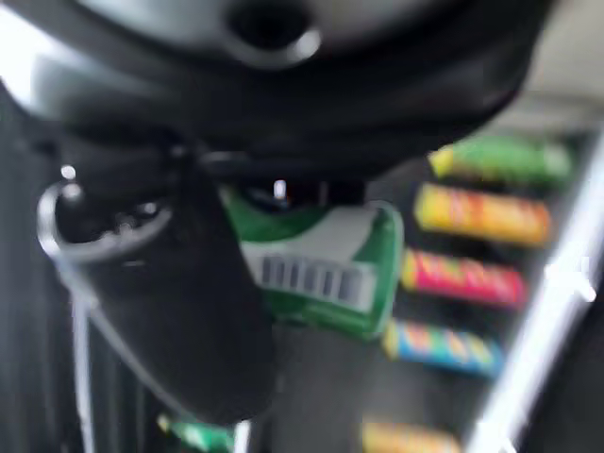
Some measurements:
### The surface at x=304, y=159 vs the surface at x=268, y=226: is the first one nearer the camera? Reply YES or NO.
YES.

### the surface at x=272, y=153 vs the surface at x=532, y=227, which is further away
surface at x=532, y=227

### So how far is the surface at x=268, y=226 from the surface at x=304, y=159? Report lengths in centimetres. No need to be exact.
3

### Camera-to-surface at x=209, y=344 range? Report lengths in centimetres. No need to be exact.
6

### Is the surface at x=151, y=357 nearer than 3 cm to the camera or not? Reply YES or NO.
NO.

